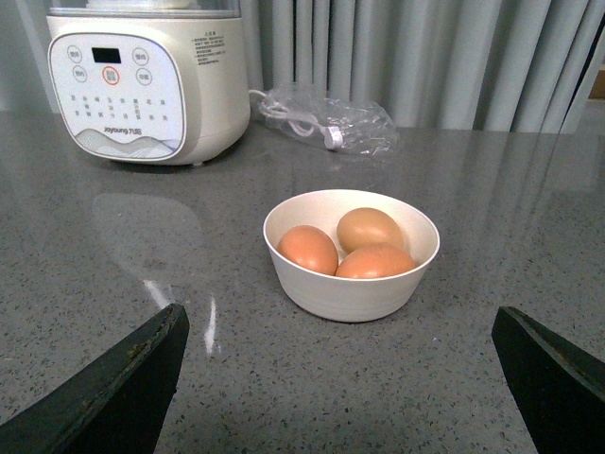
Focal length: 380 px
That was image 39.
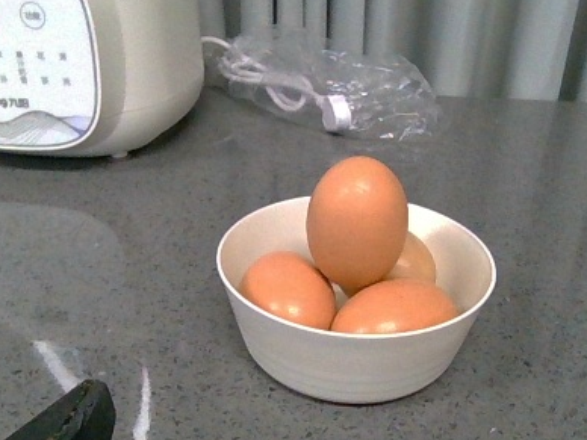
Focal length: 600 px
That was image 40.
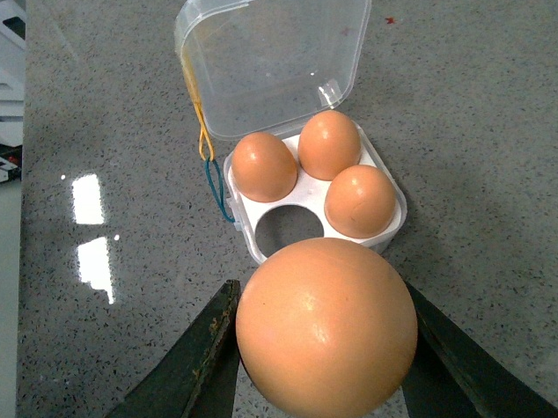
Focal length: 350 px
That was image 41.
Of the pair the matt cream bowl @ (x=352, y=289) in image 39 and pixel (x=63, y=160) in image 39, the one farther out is pixel (x=63, y=160) in image 39.
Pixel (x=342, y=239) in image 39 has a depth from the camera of 11.4 inches.
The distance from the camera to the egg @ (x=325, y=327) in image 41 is 2.7 inches.
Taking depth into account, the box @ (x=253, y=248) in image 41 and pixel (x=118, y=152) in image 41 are 6.7 inches apart.
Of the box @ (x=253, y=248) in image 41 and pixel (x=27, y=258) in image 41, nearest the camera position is the box @ (x=253, y=248) in image 41.
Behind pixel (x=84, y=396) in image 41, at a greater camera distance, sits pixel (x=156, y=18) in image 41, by 7.8 inches.
